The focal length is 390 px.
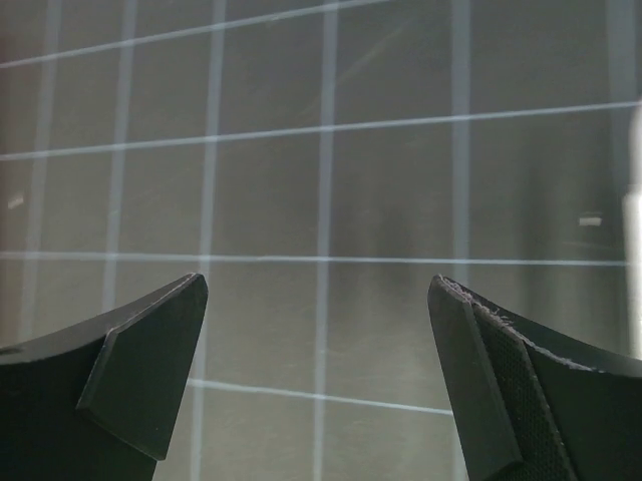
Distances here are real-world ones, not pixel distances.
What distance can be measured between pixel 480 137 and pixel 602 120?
78 millimetres

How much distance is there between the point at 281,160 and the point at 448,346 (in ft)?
0.788

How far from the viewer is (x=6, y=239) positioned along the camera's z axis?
0.422 meters

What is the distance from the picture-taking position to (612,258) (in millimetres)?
256

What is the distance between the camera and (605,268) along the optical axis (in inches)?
10.10

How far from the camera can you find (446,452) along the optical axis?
0.276m

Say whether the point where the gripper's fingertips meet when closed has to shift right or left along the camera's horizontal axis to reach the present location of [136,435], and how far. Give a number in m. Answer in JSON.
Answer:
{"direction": "left", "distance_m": 0.043}

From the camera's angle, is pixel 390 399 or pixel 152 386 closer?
pixel 152 386

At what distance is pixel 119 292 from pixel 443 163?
1.026 feet

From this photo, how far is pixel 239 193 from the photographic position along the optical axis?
0.342 meters

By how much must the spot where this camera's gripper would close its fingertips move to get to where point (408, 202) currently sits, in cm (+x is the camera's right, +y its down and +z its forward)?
(6.8, -4.6, 14.9)

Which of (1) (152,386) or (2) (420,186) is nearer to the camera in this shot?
(1) (152,386)

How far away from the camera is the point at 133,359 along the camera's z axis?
0.094 metres

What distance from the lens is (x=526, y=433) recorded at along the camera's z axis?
8.0 centimetres

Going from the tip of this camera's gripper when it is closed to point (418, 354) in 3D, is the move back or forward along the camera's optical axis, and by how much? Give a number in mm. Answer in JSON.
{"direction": "forward", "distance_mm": 137}

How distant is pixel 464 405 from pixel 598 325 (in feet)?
0.651

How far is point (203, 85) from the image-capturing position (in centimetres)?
36.3

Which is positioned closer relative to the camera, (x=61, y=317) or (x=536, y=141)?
(x=536, y=141)

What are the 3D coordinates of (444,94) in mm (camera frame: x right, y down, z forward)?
(93, -110, 297)

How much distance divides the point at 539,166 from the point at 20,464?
30.4cm

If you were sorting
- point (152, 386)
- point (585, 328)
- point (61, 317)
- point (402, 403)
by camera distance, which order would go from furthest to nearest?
point (61, 317), point (402, 403), point (585, 328), point (152, 386)

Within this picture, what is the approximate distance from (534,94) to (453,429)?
0.804ft

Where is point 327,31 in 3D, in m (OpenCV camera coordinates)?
(0.004, -0.176, 0.330)

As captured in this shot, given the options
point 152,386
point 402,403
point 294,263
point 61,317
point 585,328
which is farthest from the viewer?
point 61,317

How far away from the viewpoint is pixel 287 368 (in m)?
0.316

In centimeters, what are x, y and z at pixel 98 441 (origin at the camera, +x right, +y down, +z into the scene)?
(-4.7, 4.2, 8.1)

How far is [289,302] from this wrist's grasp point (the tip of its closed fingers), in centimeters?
17.5
